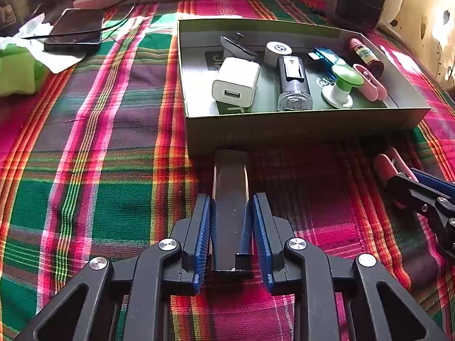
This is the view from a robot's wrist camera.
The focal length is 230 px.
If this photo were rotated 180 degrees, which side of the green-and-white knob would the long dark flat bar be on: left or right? Right.
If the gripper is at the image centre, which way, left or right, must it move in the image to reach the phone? Left.
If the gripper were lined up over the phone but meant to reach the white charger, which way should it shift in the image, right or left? Right.
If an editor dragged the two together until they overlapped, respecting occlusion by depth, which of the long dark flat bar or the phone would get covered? The phone.
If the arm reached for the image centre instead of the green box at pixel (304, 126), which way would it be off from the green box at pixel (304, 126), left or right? Left.
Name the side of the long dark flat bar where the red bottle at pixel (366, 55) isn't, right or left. Left.
